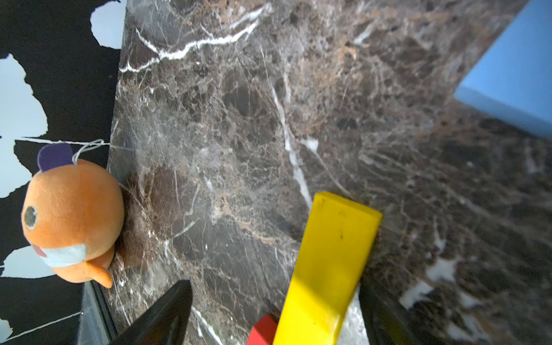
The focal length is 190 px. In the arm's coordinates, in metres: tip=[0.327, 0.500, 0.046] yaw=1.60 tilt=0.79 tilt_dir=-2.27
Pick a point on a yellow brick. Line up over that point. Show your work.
Yellow brick: pixel (328, 262)
Spot straight below the gripper: (288, 277)
Offset right in the image ≈ 0.022 m
Offset up in the image ≈ 0.012 m
Image right, in the arm's axes = (cos(yaw), sin(yaw)) = (cos(1.60), sin(1.60)) = (-0.029, 1.000)
Image up, in the arm's axes = (-sin(yaw), cos(yaw)) = (-1.000, -0.029)
Move = offset right × image right + offset up × image up = 0.022 × (-0.029, 1.000) + 0.012 × (-1.000, -0.029) = (-0.013, 0.022) m
New position = tip + move = (0.327, 0.500) + (-0.013, 0.022) = (0.314, 0.522) m
Distance to move = √((-0.013)² + 0.022²) = 0.026 m
Already lined up (within 0.02 m)? 0.026 ≥ 0.02, so no
